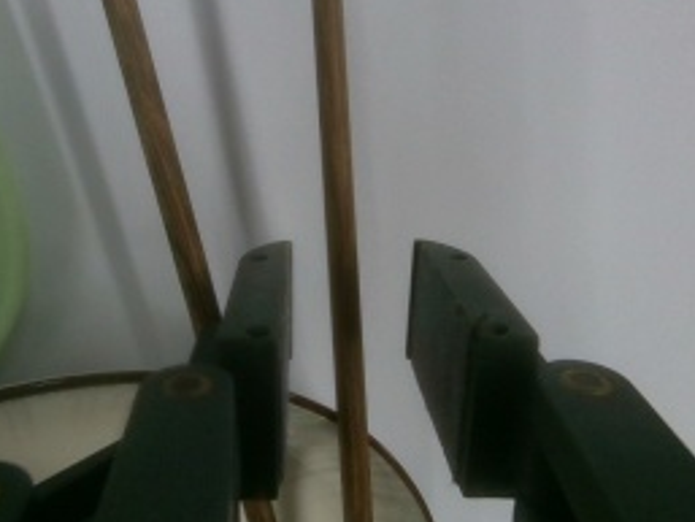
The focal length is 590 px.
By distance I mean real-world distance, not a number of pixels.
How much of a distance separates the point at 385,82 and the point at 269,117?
0.029m

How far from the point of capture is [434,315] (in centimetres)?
9.1

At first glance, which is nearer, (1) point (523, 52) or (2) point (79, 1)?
(2) point (79, 1)

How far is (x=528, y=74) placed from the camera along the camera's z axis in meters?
0.150

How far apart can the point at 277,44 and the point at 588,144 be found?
9.7 centimetres

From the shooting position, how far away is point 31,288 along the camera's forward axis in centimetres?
10.7

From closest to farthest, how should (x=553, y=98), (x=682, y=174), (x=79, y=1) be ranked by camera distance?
(x=79, y=1)
(x=553, y=98)
(x=682, y=174)

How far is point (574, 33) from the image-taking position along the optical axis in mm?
154

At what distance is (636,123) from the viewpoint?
0.177 m

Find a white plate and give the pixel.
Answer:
(52,423)

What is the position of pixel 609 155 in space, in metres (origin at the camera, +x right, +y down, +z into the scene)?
(0.075, -0.030, 0.175)

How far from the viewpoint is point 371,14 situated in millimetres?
124

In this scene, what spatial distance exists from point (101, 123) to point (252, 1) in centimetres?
3.7

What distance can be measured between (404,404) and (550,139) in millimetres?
82

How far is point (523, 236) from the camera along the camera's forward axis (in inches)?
6.57

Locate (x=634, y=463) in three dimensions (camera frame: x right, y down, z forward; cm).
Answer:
(2.8, 2.0, 5.9)

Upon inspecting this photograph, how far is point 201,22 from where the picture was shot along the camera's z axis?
0.108 metres

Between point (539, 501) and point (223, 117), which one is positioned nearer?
point (539, 501)
